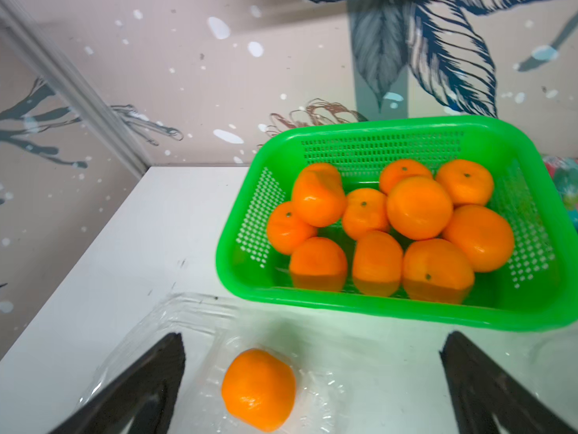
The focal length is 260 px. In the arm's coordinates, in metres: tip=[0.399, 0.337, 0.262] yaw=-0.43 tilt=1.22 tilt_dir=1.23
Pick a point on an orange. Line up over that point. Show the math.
Orange: at (259, 383)
Going straight down, the gripper lands at: (370, 419)
Gap right in the image ≈ -0.096 m
Gap up in the image ≈ 0.020 m
Image right, in the arm's axes = (cos(yaw), sin(yaw)) = (cos(-0.43), sin(-0.43)) = (0.909, -0.417)
Image up, in the arm's axes = (-sin(yaw), cos(yaw)) = (0.417, 0.909)
Move = gap right × image right + gap up × image up = -0.096 × (0.909, -0.417) + 0.020 × (0.417, 0.909) = (-0.079, 0.058) m
Goal = tip + move = (0.399, 0.337) + (-0.079, 0.058) = (0.320, 0.395) m
Distance to move = √((-0.079)² + 0.058²) = 0.098 m
Lined up before moving (within 0.02 m)? 0.098 ≥ 0.02, so no
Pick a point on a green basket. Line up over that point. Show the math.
Green basket: at (534, 295)
Going straight down, the gripper lands at: (370, 419)
Gap right in the image ≈ 0.179 m
Gap up in the image ≈ 0.087 m
Image right, in the arm's axes = (cos(yaw), sin(yaw)) = (cos(-0.43), sin(-0.43)) = (0.909, -0.417)
Image up, in the arm's axes = (-sin(yaw), cos(yaw)) = (0.417, 0.909)
Move = gap right × image right + gap up × image up = 0.179 × (0.909, -0.417) + 0.087 × (0.417, 0.909) = (0.199, 0.004) m
Goal = tip + move = (0.399, 0.337) + (0.199, 0.004) = (0.598, 0.341) m
Distance to move = √(0.199² + 0.004²) = 0.199 m
Lined up before moving (within 0.02 m)? 0.199 ≥ 0.02, so no
